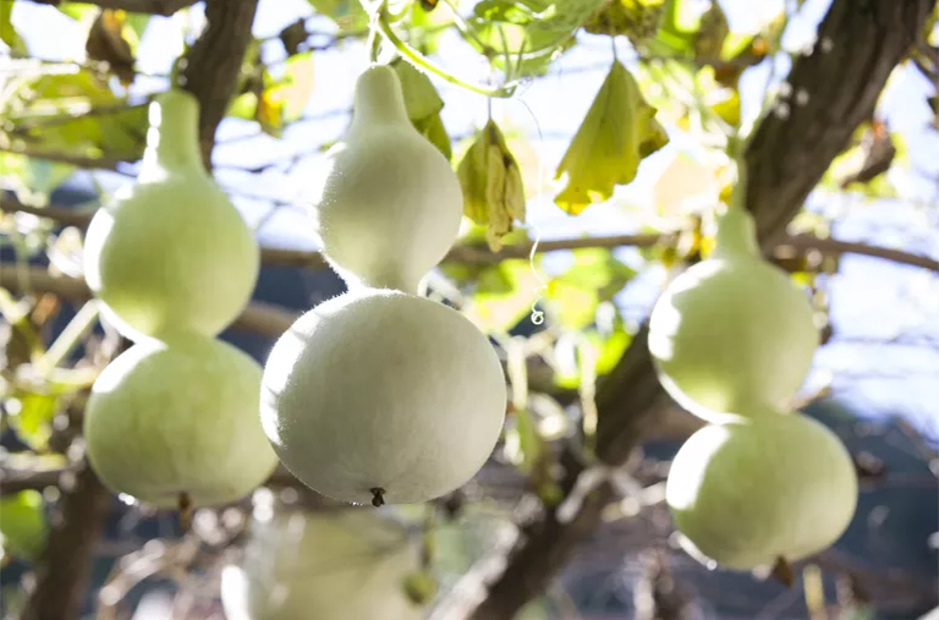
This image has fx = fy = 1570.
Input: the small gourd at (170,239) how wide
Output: Looks like 10.1 cm.
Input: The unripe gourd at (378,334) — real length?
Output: 20.5 cm or so.
